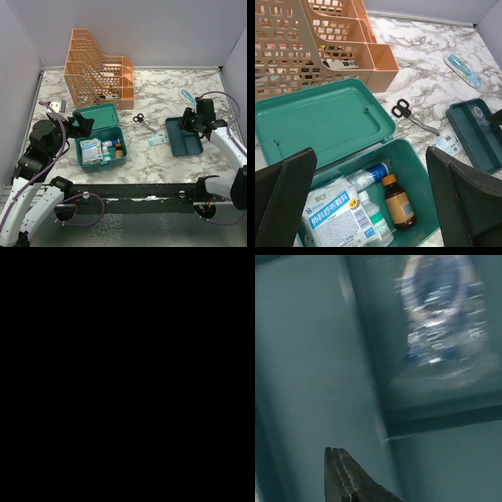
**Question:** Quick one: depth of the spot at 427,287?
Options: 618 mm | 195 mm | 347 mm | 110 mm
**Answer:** 195 mm

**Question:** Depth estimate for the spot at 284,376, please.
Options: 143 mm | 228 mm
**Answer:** 228 mm

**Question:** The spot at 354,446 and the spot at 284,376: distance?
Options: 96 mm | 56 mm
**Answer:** 56 mm

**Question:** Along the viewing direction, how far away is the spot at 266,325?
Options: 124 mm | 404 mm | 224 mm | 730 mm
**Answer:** 224 mm

